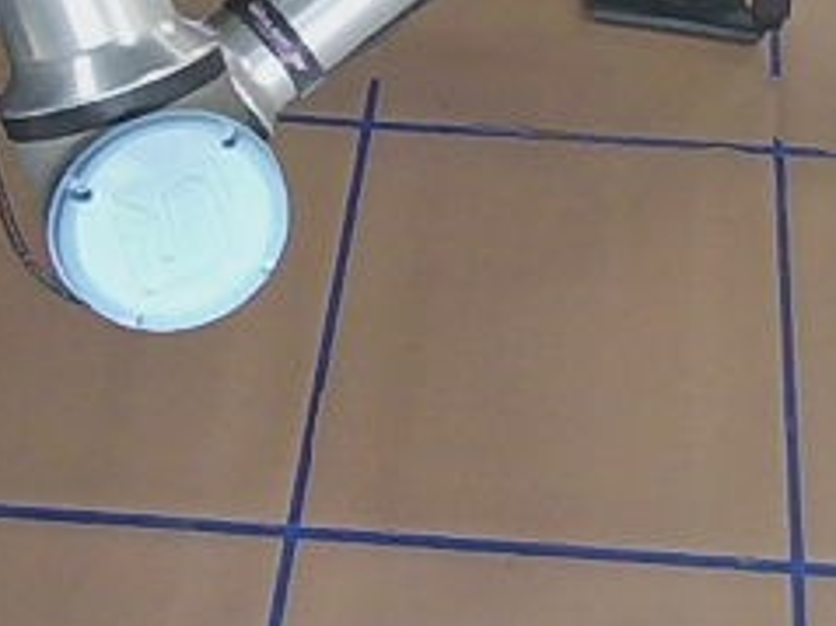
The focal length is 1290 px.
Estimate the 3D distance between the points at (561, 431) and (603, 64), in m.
0.40
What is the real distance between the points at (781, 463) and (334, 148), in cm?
50.6
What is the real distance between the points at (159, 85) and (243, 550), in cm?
51.6
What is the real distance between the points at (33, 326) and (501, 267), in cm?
41.3
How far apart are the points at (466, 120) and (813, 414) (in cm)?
43.0
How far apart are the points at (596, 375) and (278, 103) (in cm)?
41.4
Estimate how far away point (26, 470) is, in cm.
105.6
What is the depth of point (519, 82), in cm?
128.5
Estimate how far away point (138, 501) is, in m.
1.03
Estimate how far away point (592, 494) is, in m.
1.04
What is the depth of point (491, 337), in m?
1.12
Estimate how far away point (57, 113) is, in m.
0.62
